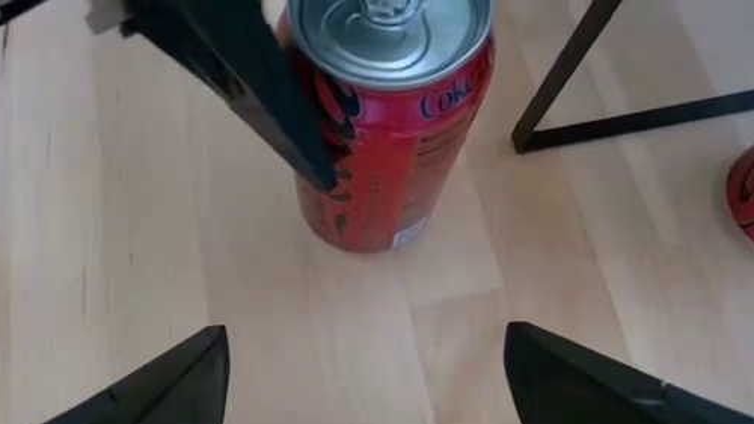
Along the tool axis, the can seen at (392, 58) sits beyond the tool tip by 0.042 meters.
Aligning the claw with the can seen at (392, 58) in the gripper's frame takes 0.009 meters to the right and 0.063 meters up.
